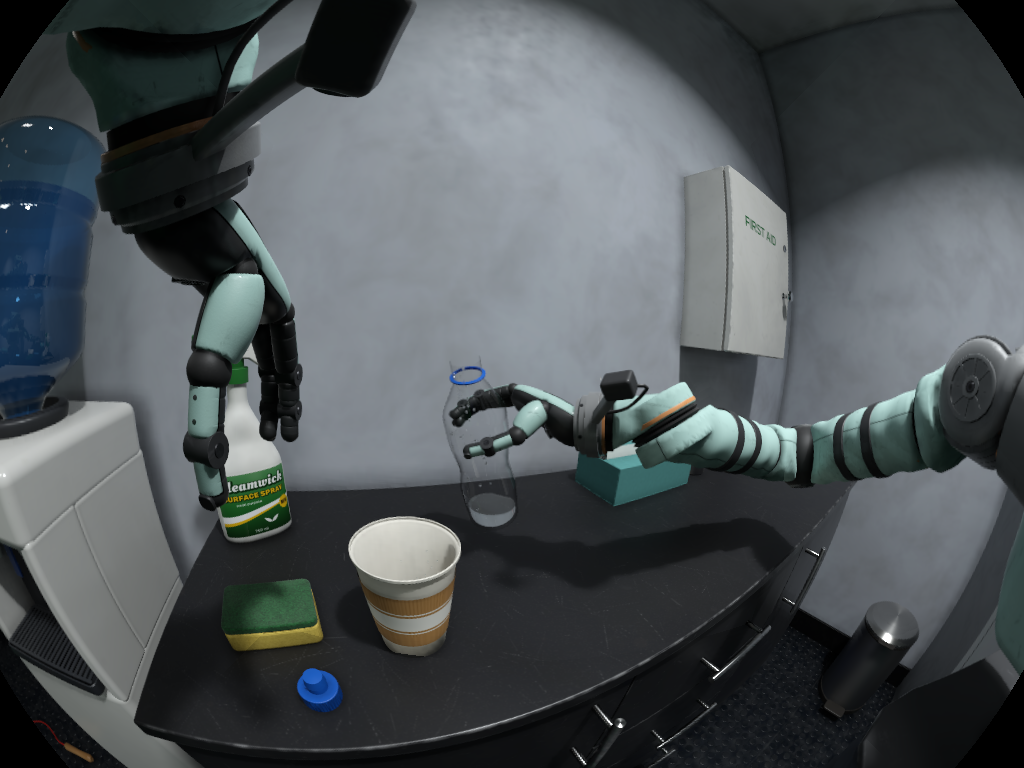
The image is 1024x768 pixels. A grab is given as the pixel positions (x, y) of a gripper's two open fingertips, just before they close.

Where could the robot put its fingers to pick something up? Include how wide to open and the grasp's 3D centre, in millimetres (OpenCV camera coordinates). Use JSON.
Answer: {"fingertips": [[290, 703], [351, 683]], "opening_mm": 56, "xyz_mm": [-148, 241, 170]}

